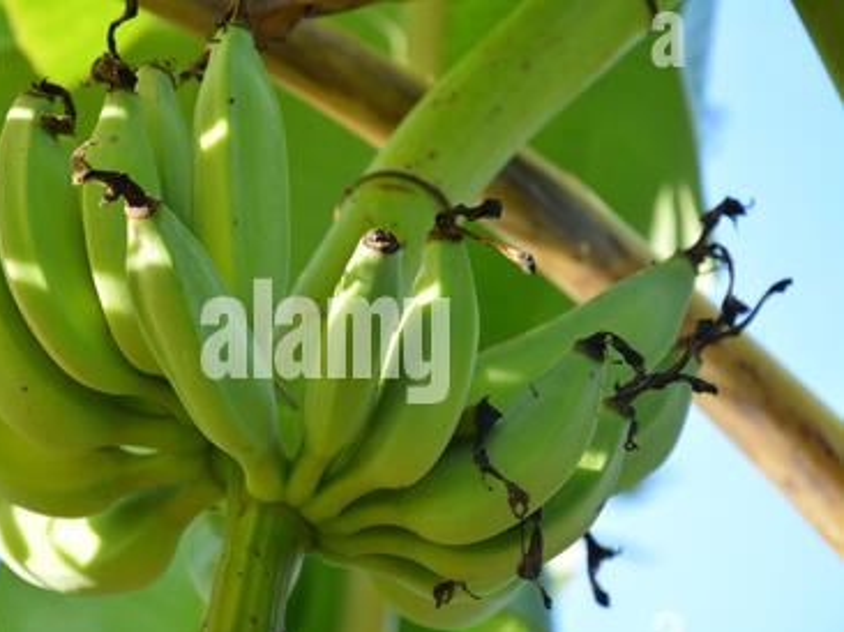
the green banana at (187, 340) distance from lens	1.023 metres
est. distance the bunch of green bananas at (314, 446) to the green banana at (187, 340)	0.079 metres
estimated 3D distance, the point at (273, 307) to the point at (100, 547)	0.145 metres
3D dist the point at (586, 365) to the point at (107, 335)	0.204 metres
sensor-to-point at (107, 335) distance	1.075 metres
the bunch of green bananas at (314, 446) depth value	1.065 metres
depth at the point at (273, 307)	1.092 metres
